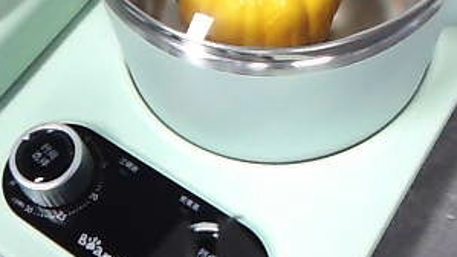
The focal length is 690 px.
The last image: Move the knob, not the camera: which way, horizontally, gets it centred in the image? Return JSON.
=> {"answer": "right"}
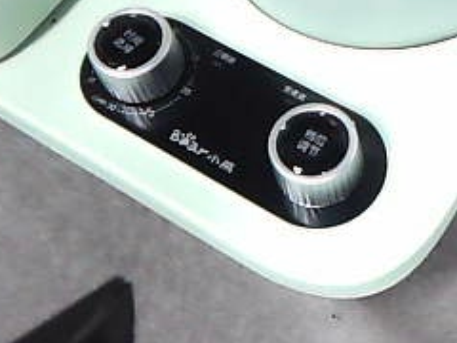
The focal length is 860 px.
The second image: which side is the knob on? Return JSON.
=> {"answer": "right"}
